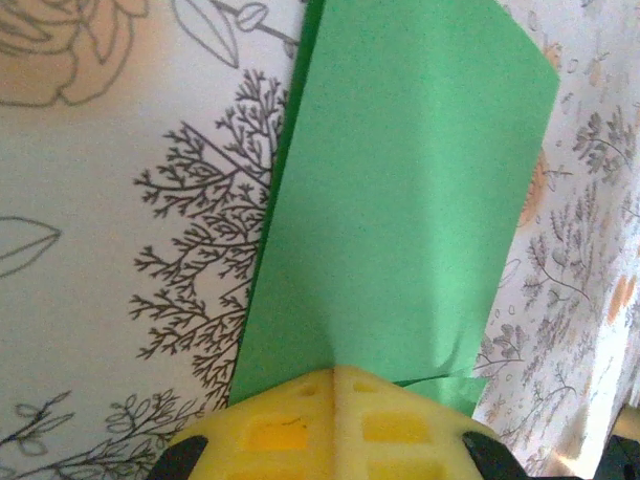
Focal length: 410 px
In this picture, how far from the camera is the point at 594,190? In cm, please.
About 19.8 cm.
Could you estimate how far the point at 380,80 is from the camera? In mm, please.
Estimated at 83 mm.
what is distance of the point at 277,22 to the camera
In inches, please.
About 2.5 in from the camera.
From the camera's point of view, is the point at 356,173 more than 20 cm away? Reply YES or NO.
NO
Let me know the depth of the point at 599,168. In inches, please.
Depth: 7.7 in.
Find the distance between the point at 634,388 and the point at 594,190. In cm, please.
43.4 cm
